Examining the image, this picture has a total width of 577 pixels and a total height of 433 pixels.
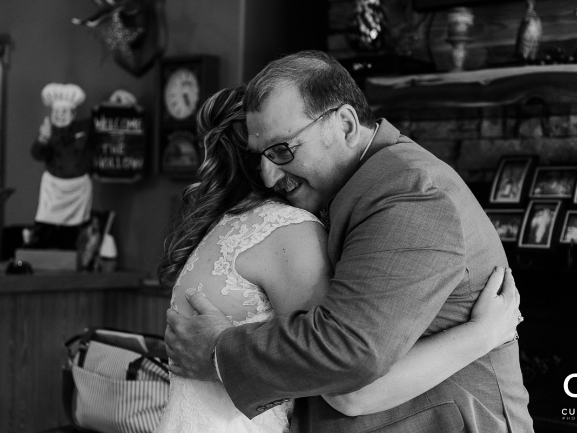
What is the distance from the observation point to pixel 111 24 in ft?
15.5

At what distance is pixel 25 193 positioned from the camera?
19.7 feet

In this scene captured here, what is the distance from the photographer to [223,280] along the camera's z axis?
147cm

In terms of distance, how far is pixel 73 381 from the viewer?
2871 millimetres

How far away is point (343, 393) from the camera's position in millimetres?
1321

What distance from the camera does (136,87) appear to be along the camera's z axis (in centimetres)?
489

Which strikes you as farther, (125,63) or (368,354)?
(125,63)

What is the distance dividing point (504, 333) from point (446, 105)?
1764 millimetres

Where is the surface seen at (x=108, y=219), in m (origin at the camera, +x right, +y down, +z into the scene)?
(-1.09, 0.02, 4.82)

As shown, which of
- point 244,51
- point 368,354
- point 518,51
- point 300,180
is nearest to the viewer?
point 368,354

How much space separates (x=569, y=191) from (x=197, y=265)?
70.7 inches

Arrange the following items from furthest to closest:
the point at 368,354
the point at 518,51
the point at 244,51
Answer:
the point at 244,51 > the point at 518,51 > the point at 368,354

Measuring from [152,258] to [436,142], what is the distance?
1980 mm

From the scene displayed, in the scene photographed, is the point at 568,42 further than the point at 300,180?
Yes

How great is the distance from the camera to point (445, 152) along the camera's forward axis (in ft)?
11.2

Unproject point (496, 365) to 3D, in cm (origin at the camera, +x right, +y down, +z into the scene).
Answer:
(37, 27, 142)

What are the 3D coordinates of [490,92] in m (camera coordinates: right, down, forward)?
(0.74, -0.46, 2.90)

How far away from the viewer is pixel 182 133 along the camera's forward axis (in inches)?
170

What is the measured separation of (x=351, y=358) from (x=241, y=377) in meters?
0.21

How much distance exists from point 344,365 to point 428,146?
7.78 feet

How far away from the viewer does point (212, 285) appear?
4.85 ft

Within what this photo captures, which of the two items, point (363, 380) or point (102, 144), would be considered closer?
point (363, 380)

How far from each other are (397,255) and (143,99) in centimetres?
386
